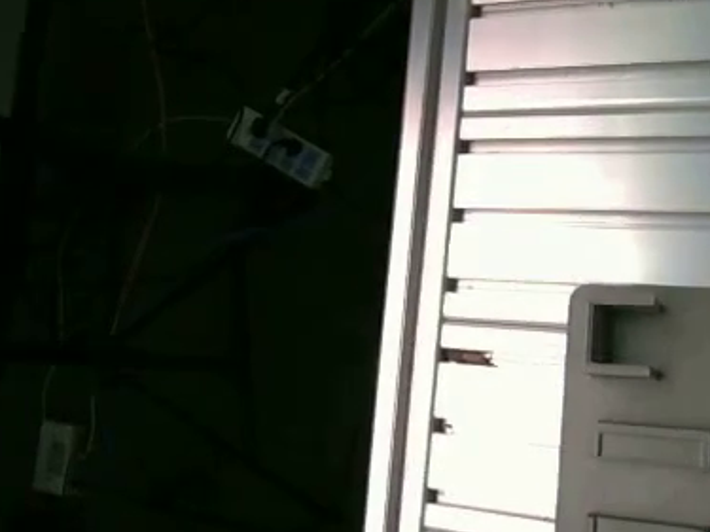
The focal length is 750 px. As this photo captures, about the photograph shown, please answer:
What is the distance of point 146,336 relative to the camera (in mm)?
1457

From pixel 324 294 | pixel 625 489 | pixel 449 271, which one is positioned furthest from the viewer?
pixel 324 294

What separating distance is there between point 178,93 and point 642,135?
1.26 m

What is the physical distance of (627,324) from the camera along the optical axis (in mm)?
347

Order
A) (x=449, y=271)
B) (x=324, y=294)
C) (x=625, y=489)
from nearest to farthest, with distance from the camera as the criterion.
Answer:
1. (x=625, y=489)
2. (x=449, y=271)
3. (x=324, y=294)

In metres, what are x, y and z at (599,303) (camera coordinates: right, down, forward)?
(0.110, 0.017, 0.328)

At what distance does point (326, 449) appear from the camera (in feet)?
4.17

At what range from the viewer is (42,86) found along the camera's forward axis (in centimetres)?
164.9

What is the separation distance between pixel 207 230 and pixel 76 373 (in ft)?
1.27

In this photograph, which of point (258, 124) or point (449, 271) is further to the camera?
point (258, 124)

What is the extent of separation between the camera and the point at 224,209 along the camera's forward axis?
143.9cm

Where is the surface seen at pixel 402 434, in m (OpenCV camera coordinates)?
(0.024, 0.086, 0.379)

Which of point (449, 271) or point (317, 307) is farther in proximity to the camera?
point (317, 307)

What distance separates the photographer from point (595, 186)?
14.58 inches

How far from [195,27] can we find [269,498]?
0.90m

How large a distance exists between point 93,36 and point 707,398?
1553mm

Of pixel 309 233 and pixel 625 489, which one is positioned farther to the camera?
pixel 309 233

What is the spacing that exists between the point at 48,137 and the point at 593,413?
4.946 ft

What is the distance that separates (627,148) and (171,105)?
1267mm

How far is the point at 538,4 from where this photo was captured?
1.312ft

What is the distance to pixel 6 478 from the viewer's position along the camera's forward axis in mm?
1536

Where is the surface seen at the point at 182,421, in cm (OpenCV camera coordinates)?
(-31.3, 28.5, 139.3)

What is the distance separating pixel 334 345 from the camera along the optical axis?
1305 millimetres
